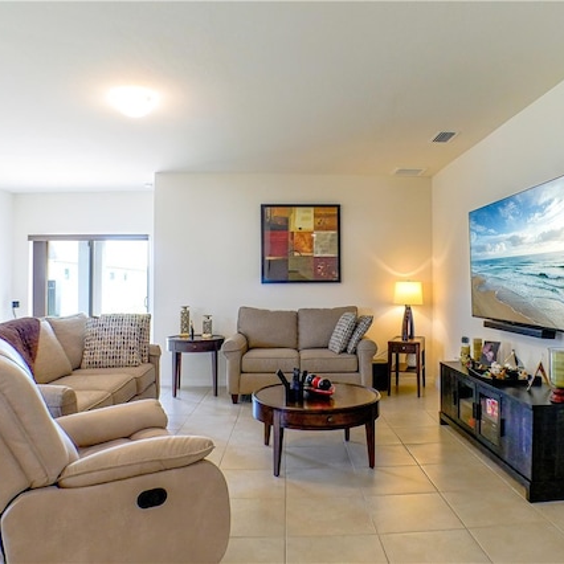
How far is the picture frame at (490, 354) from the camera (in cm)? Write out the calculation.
Edge pixels: (492, 341), (487, 365)
Physical size: about 19.8 cm
Size in pixels = sqrt((492 - 487)^2 + (365 - 341)^2) = 25 px
Focal length: about 470 px
Distance = focal length * physical size / size in pixels = 470 * 19.8 / 25 = 372.2 cm
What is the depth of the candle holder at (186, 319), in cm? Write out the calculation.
Edge pixels: (185, 305), (185, 336)
Physical size: about 34.5 cm
Size in pixels = 336 - 305 = 31 px
Distance = focal length * physical size / size in pixels = 470 * 34.5 / 31 = 523.1 cm
